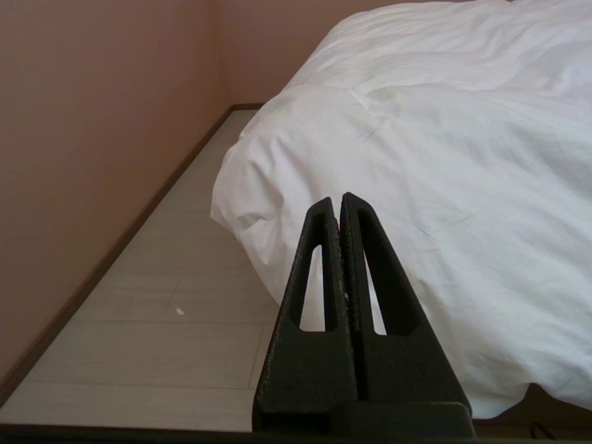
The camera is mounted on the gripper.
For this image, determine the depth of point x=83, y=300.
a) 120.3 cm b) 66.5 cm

a

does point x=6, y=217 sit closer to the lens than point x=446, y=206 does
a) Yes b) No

b

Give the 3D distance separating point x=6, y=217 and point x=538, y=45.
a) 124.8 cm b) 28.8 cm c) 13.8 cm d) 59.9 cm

a

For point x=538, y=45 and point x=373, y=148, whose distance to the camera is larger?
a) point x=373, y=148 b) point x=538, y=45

b

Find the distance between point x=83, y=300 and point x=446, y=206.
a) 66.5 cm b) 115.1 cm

b

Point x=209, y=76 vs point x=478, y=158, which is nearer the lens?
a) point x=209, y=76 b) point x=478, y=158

b

